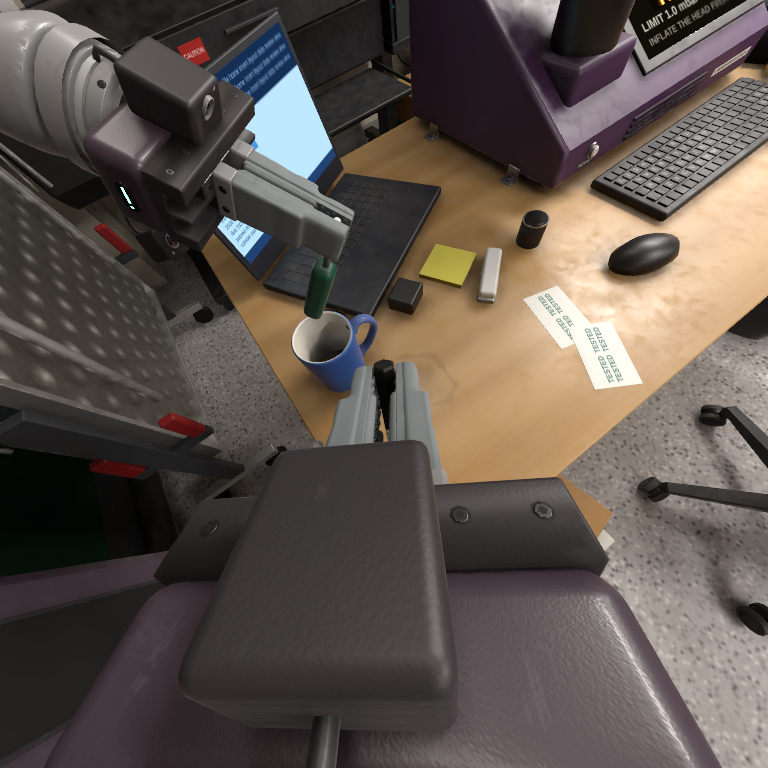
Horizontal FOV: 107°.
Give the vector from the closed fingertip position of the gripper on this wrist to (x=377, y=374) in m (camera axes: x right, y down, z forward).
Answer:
(-0.005, -0.006, -0.015)

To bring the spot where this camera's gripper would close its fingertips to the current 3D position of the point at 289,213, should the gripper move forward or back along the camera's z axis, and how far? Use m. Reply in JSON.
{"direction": "forward", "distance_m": 0.025}

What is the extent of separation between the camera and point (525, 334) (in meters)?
0.422

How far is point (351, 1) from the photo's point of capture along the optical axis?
3.442 feet

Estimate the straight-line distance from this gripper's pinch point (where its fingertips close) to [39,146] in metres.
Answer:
0.250

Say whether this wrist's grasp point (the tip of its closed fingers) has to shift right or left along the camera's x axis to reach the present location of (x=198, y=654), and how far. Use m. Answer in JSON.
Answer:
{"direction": "left", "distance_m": 0.023}

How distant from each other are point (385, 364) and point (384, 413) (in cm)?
3.1

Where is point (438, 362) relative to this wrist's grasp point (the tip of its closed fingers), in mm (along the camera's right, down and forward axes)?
(79, -33, 264)

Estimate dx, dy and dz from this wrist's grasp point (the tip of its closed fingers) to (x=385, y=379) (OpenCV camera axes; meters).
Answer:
(-0.001, -0.003, -0.015)

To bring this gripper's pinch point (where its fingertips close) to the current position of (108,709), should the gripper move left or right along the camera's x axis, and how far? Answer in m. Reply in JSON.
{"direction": "left", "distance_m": 0.046}

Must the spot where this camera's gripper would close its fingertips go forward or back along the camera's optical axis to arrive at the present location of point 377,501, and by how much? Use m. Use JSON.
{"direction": "back", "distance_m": 0.113}

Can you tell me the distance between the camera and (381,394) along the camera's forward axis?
0.151 meters

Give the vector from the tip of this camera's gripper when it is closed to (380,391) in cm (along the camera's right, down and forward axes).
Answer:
(-0.4, 0.3, -0.8)

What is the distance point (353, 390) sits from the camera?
13.3cm

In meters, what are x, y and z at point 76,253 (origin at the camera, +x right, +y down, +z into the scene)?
(-0.977, -0.414, 0.899)

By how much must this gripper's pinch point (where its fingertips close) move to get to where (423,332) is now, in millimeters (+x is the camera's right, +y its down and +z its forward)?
(60, -82, 289)

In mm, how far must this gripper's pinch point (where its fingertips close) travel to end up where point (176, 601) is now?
119

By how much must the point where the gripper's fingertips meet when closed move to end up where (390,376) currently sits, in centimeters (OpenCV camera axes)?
(0.1, -0.5, -1.4)
